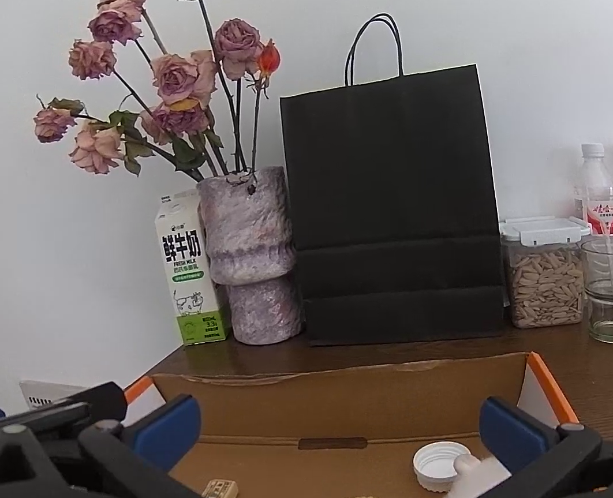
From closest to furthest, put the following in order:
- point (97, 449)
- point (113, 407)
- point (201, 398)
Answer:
point (97, 449)
point (113, 407)
point (201, 398)

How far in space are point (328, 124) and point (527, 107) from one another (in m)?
0.28

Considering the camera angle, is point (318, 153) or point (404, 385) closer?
point (404, 385)

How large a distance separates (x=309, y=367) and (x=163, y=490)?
18.03 inches

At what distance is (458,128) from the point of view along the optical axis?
0.46 meters

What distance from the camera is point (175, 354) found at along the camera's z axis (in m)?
0.62

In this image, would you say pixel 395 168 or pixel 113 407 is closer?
pixel 113 407

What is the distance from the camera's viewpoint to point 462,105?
17.67 inches

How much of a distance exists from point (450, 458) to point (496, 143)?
44.3cm

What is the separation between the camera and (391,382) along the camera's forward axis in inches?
12.18

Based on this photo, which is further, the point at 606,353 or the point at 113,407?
the point at 606,353

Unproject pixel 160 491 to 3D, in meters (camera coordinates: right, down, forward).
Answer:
(-0.025, 0.039, 0.060)

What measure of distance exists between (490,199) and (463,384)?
0.24m

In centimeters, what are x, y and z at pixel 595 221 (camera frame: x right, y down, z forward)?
(37.2, -4.6, 46.7)

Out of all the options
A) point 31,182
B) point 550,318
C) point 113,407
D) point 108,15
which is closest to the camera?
point 113,407

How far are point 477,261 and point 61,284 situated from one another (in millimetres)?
861

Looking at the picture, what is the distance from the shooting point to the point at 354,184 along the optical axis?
0.52 meters

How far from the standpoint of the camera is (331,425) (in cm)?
33.0

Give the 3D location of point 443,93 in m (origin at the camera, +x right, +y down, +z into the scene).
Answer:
(0.153, -0.183, 0.458)

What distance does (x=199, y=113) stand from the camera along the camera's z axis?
1.577 feet

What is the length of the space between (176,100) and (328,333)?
0.35 meters

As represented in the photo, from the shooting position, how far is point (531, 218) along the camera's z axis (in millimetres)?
548

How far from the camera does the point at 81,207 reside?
0.80 m
